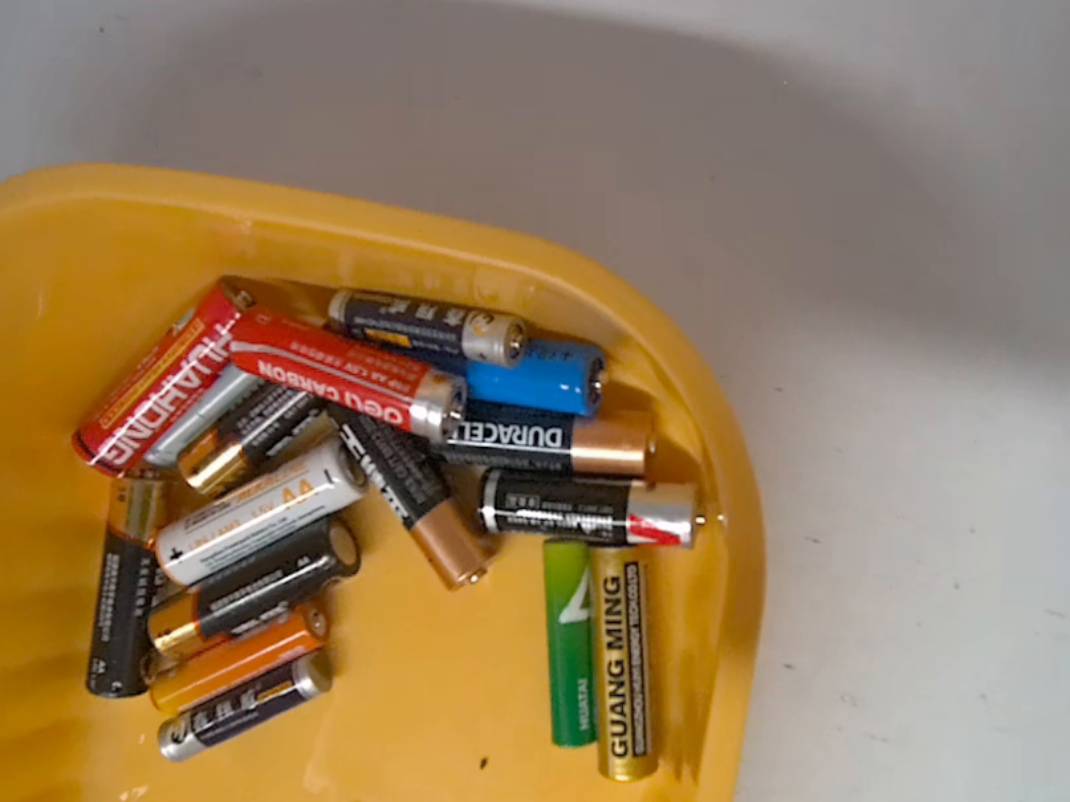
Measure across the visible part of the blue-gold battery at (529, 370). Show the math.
Real span ≈ 4.1 cm
Endpoints: (411, 353), (602, 381)
Span in the image = sqrt((602 - 411)^2 + (381 - 353)^2) = 193 px
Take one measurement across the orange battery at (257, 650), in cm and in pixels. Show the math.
Real span ≈ 4.7 cm
Endpoints: (150, 699), (327, 619)
Span in the image = sqrt((327 - 150)^2 + (699 - 619)^2) = 194 px
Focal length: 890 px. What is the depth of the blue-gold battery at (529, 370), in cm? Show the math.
Distance from the camera = focal length * real span / span in the image = 890 * 4.1 / 193 = 18.9 cm
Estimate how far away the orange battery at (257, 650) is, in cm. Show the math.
Distance from the camera = focal length * real span / span in the image = 890 * 4.7 / 194 = 21.6 cm
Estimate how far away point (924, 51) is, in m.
0.194
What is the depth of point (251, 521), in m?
0.200
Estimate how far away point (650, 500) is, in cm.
18.8
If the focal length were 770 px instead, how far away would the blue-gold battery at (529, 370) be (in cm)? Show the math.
Distance from the camera = focal length * real span / span in the image = 770 * 4.1 / 193 = 16.4 cm
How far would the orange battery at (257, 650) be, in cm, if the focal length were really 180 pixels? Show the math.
Distance from the camera = focal length * real span / span in the image = 180 * 4.7 / 194 = 4.4 cm
